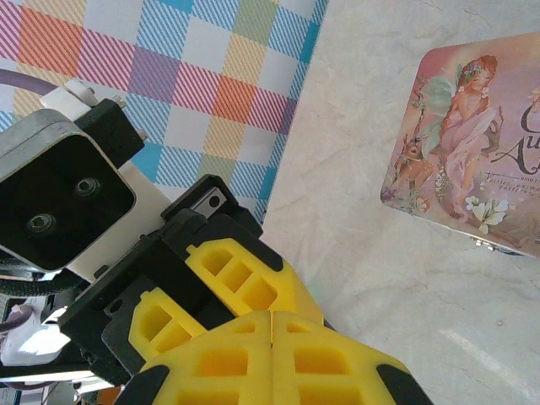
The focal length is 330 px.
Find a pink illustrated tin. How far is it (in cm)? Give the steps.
Position in the image: (464, 169)
Edges: (460, 45), (460, 230)
Size in the image = 230 − 45 = 185 px
Physical size ≈ 18.5 cm
Distance = focal length × physical size ÷ size in the image = 330 × 18.5 ÷ 185 = 33.0 cm
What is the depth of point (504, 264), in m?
0.347
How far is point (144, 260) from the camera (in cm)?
14.1
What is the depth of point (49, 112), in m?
0.108
